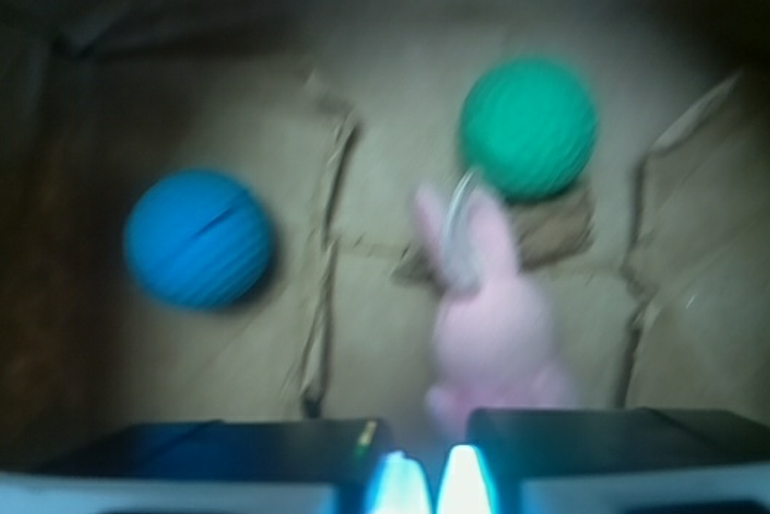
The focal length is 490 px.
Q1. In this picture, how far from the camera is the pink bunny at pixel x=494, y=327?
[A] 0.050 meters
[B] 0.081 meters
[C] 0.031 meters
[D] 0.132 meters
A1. D

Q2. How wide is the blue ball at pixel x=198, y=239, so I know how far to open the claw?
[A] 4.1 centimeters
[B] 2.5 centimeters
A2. A

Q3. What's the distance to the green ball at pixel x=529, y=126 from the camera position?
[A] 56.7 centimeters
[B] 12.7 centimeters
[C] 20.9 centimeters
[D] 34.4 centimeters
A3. B

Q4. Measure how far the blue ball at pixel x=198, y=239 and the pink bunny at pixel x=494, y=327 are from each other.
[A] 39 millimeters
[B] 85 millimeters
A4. B

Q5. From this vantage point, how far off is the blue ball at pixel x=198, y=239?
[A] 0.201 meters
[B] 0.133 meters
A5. B

